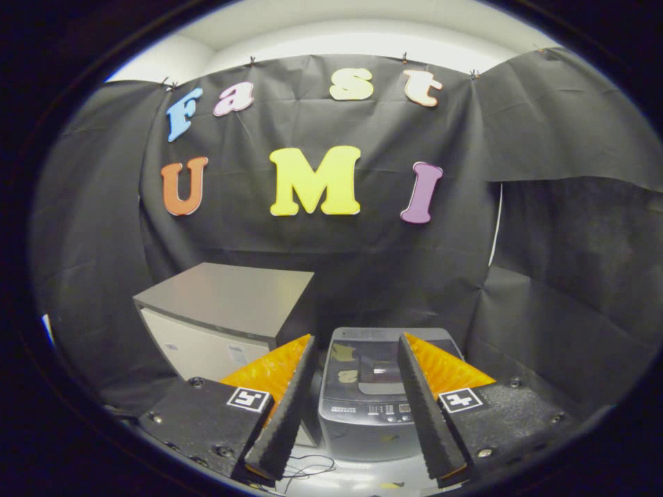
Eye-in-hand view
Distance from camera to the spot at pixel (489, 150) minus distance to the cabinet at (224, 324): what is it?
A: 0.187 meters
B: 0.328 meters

B: 0.328 meters

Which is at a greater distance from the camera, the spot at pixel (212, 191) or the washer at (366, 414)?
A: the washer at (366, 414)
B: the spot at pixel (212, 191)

B: the spot at pixel (212, 191)

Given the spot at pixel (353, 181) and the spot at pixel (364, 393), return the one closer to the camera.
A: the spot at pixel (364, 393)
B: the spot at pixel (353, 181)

A: the spot at pixel (364, 393)

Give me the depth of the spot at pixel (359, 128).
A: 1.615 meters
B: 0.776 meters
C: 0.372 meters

B: 0.776 meters

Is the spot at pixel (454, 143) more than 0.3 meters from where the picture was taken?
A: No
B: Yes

B: Yes

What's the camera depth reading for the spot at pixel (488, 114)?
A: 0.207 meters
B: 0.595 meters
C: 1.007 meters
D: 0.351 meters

B: 0.595 meters

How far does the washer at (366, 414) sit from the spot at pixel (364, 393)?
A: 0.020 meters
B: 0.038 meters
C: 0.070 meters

C: 0.070 meters

